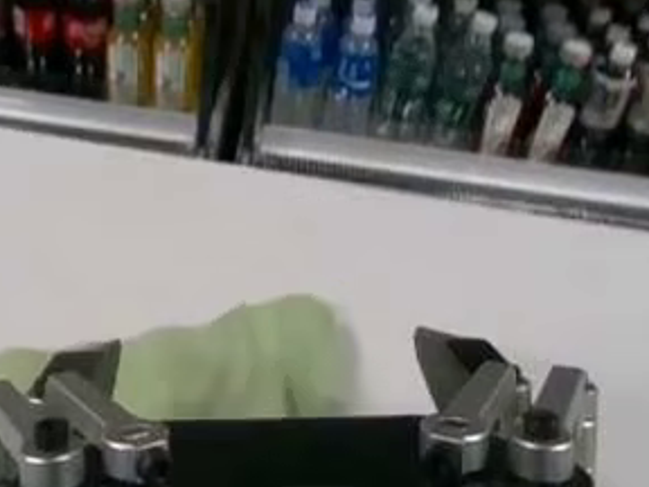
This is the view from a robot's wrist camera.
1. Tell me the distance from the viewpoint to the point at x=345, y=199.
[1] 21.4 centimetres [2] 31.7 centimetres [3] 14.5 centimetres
2
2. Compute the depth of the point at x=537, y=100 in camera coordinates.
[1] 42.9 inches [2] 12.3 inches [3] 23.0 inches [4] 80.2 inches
1
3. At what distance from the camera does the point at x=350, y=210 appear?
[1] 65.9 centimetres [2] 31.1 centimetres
2
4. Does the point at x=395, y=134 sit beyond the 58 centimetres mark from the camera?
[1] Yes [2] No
1
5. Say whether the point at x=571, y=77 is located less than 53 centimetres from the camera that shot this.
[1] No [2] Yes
1
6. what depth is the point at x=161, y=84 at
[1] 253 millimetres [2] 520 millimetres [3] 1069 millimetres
3
